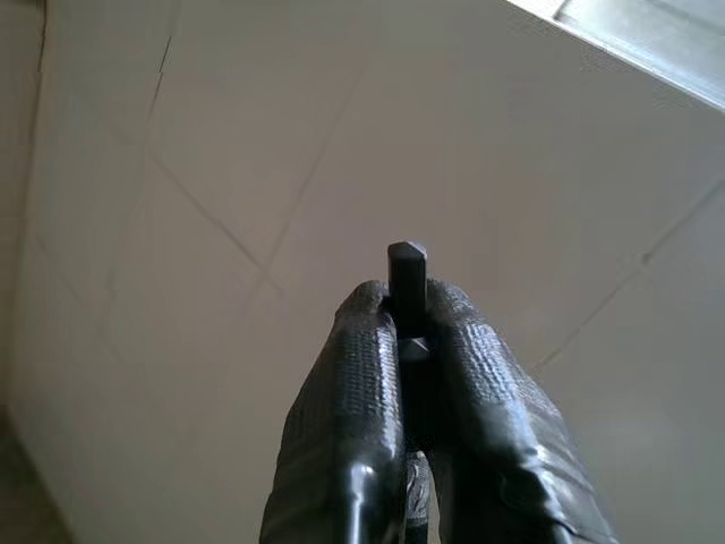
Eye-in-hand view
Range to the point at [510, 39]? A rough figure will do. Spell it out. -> two hundred forty-four millimetres
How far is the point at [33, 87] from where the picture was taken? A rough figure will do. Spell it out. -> five hundred twenty-two millimetres
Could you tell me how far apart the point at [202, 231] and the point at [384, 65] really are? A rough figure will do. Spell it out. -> two hundred fifty millimetres
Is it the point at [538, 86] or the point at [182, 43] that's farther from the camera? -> the point at [182, 43]
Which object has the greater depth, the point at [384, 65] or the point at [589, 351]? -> the point at [384, 65]
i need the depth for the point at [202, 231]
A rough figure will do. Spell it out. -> four hundred forty-eight millimetres
